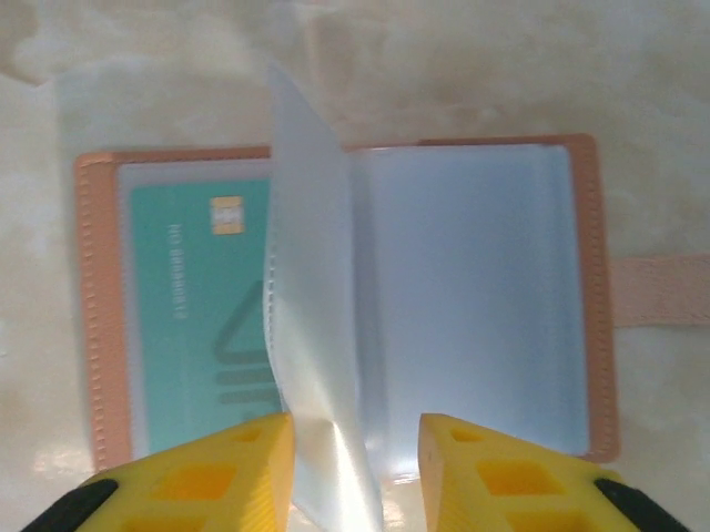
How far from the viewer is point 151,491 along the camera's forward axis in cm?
6.2

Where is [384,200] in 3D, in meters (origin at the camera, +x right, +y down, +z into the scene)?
(0.009, -0.021, 0.132)

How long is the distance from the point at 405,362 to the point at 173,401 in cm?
6.8

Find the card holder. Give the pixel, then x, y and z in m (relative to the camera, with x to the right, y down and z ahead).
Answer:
(590, 278), at (0.075, 0.003, 0.138)

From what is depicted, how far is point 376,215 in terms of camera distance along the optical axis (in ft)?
0.428

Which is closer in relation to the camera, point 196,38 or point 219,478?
point 219,478

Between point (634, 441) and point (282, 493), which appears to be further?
point (634, 441)

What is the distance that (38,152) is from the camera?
0.430 feet

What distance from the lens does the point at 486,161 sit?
13.8 centimetres

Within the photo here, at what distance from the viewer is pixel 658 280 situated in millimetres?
143

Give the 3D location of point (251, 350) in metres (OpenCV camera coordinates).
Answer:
(-0.030, 0.023, 0.125)

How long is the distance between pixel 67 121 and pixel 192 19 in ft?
0.163

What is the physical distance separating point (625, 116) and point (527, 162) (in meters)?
0.038

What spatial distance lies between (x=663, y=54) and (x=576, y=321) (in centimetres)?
9.5

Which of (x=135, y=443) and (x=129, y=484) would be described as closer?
(x=129, y=484)

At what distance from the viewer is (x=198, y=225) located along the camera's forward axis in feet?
0.413

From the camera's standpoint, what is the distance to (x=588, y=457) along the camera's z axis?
5.47 inches

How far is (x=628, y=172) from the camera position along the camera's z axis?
143mm
